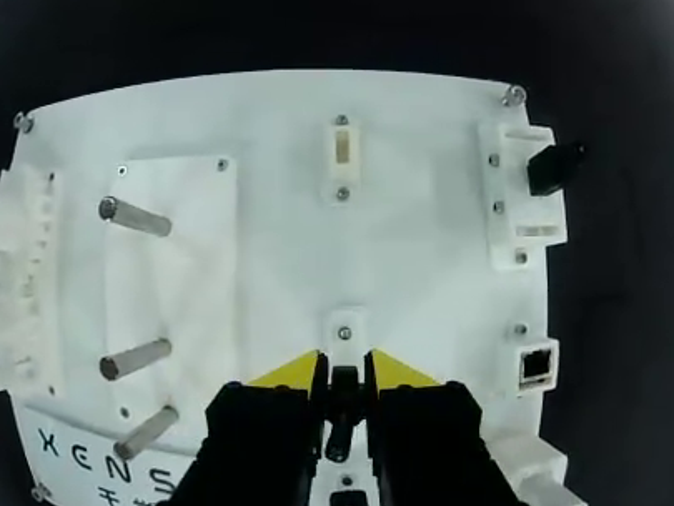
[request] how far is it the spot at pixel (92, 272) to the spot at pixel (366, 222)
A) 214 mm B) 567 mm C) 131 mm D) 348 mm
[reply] C)
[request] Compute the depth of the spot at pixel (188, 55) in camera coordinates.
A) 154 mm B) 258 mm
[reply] A)
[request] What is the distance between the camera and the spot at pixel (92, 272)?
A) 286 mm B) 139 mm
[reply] B)
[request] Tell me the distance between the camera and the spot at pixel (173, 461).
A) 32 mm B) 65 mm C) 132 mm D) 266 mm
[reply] C)
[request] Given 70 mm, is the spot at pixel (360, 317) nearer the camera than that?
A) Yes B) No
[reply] B)
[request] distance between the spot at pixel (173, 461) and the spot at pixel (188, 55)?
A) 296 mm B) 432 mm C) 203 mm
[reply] C)
